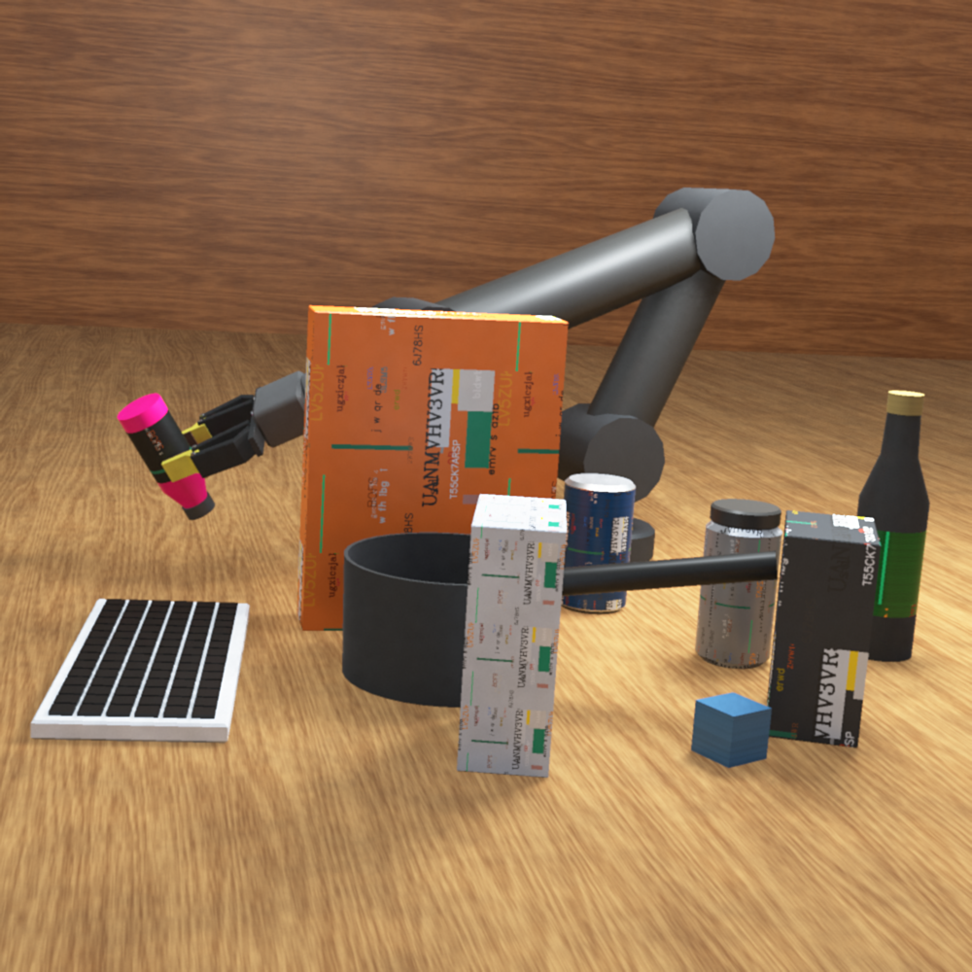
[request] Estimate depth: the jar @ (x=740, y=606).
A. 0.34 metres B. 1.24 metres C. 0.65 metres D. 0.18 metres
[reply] B
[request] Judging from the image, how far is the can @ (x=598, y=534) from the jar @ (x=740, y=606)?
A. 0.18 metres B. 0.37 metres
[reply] A
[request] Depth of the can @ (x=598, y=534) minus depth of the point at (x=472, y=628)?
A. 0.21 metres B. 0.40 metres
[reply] B
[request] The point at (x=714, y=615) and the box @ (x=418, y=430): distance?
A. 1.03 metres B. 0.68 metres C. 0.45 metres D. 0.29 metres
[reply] D
